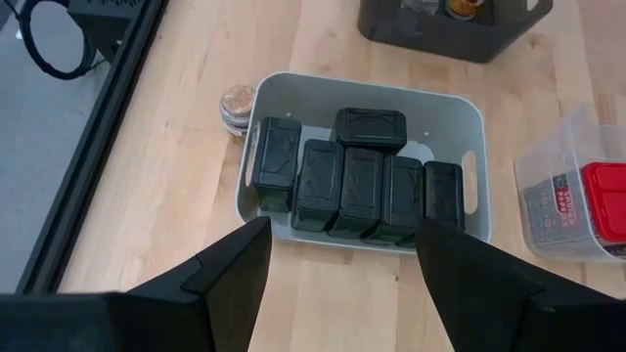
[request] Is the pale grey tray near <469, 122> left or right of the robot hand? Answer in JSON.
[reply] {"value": "right"}
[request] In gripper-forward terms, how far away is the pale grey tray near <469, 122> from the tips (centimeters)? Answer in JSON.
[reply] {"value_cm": 18.5}
